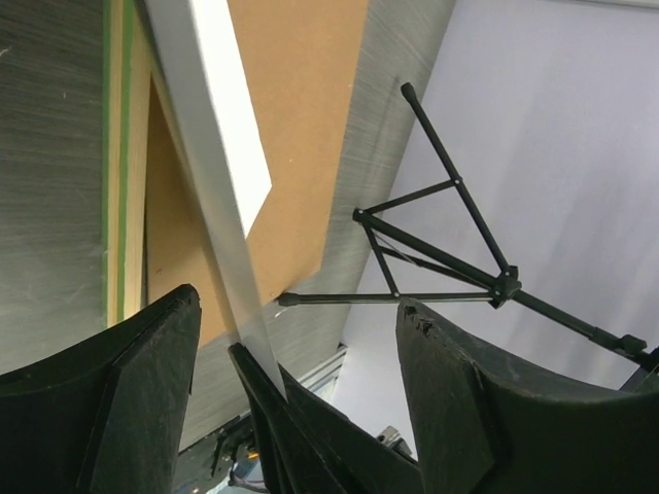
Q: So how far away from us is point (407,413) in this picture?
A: approximately 909 mm
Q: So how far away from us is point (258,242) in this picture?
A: approximately 487 mm
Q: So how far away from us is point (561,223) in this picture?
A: approximately 765 mm
